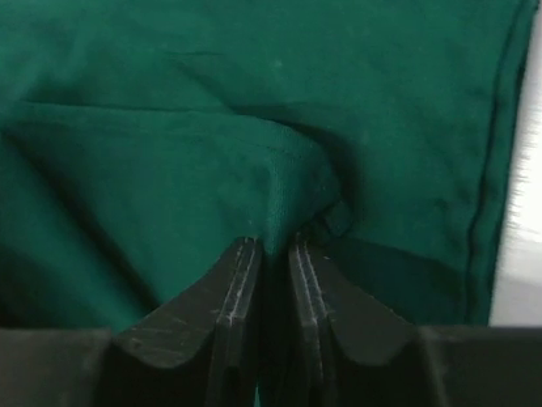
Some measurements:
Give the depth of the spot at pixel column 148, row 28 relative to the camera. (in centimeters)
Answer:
19.0 cm.
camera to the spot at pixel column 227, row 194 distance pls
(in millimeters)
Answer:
I'd say 173 mm.
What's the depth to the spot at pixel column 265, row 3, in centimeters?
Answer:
It's roughly 16.4 cm from the lens.
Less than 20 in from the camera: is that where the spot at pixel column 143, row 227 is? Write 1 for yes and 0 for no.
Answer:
1
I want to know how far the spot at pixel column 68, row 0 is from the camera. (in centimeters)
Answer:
Roughly 22.1 cm from the viewpoint.
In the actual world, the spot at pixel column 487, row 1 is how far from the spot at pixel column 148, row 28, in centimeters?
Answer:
Looks like 12.0 cm.
